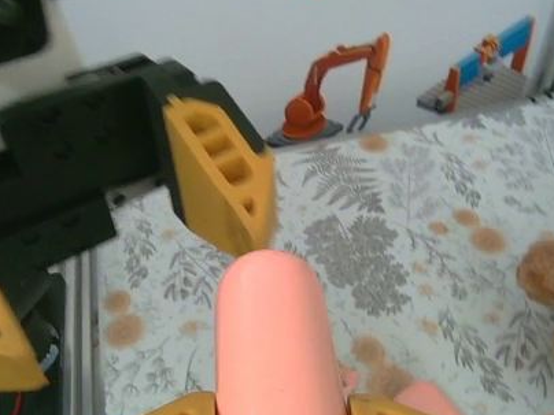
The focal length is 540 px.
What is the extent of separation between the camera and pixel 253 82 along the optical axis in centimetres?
75.2

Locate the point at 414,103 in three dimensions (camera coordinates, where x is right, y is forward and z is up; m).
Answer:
(0.216, 0.848, 0.163)

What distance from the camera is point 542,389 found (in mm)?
469

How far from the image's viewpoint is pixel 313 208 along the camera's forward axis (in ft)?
2.16

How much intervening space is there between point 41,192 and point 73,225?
19mm

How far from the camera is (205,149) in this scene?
0.19 metres

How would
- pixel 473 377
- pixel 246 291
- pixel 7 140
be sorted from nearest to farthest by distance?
pixel 246 291 < pixel 7 140 < pixel 473 377

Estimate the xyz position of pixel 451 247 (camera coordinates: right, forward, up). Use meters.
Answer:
(0.196, 0.600, -0.045)

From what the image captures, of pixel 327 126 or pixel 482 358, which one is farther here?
pixel 327 126

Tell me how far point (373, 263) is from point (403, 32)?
35.8 centimetres

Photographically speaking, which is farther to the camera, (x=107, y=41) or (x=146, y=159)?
(x=107, y=41)

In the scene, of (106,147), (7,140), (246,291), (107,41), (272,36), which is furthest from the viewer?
(272,36)

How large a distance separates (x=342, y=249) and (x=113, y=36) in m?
0.38

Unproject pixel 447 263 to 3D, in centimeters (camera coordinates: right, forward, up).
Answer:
(18.6, 58.4, -6.1)

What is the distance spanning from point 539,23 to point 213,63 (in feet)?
1.61

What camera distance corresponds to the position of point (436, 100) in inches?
33.64

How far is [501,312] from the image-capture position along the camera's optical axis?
1.743ft

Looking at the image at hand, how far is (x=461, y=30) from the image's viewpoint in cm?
78.2

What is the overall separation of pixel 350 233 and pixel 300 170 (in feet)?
0.43

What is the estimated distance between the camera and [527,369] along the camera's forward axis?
485mm

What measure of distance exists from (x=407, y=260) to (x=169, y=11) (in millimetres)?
408

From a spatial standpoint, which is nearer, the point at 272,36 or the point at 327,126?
the point at 272,36

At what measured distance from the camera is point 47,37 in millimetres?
175
